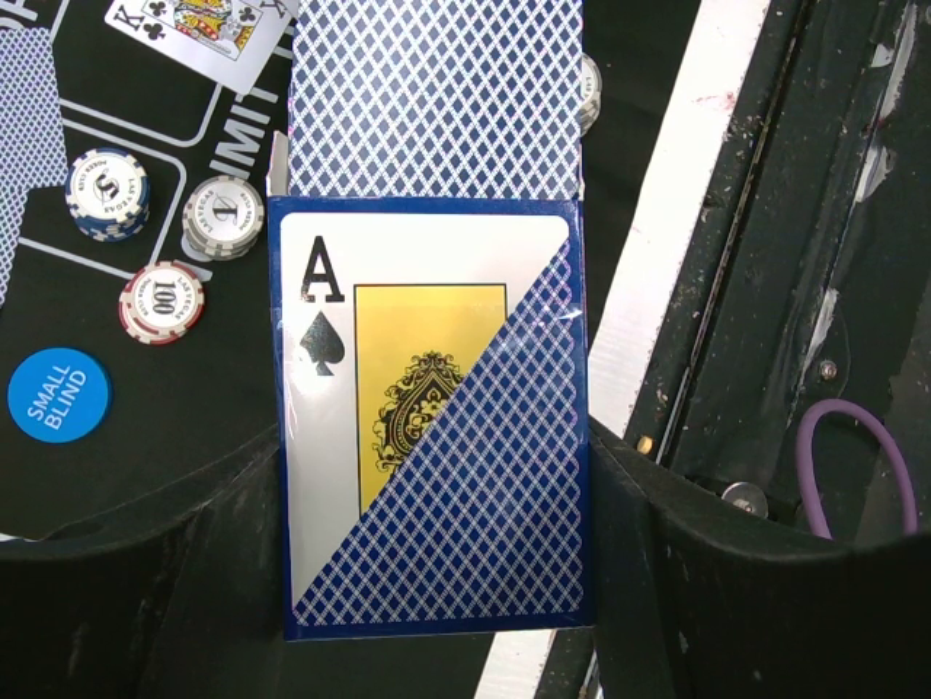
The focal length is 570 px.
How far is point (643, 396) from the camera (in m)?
0.340
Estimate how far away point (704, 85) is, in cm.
34.7
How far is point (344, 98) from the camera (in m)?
0.117
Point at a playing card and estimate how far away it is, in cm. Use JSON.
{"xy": [227, 40], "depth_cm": 31.8}
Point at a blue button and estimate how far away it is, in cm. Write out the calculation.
Pixel: (60, 392)
Edge pixels: (14, 373), (103, 417)
Span in the image = sqrt((103 - 14)^2 + (417 - 373)^2) = 99 px
True span: about 5.1 cm
Depth = focal length * true span / span in the image = 570 * 5.1 / 99 = 29.4 cm
